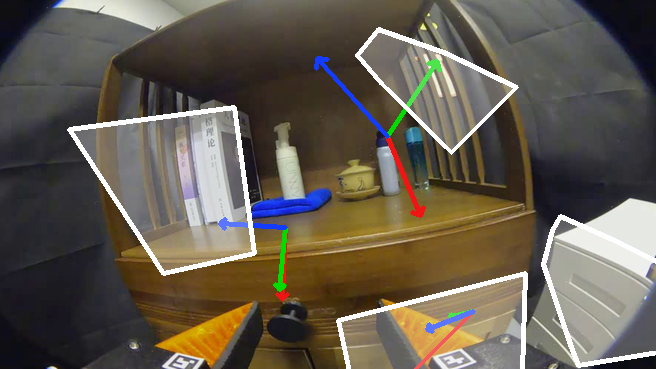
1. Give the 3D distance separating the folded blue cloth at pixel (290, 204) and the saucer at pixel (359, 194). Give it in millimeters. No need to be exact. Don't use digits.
One hundred twenty-seven millimetres
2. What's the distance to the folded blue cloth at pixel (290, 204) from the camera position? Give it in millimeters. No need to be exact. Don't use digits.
Four hundred twenty-nine millimetres
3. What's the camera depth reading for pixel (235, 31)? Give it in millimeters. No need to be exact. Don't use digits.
Three hundred nineteen millimetres
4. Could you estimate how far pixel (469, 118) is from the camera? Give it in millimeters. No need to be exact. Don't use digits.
Two hundred ninety-eight millimetres
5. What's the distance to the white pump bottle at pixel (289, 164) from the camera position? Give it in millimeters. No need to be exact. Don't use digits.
Four hundred seventy-nine millimetres
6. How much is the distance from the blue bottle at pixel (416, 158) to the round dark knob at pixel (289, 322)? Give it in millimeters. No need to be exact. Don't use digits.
Four hundred fifteen millimetres
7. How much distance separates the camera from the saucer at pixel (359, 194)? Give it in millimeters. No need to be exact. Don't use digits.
Four hundred forty-four millimetres
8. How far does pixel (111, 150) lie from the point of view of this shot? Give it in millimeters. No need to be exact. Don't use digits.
Two hundred fifty-eight millimetres
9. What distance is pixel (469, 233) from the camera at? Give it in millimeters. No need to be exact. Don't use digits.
One hundred ninety-eight millimetres
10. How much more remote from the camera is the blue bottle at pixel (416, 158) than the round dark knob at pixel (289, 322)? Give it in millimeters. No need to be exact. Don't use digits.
Two hundred ninety-seven millimetres
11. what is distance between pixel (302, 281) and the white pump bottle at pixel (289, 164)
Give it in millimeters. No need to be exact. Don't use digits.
Three hundred twelve millimetres
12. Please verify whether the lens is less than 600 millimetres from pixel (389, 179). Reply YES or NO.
YES
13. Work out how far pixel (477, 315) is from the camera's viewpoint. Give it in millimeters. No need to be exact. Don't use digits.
One hundred ninety-five millimetres
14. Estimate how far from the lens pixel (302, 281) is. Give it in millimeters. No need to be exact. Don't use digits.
Two hundred thirteen millimetres
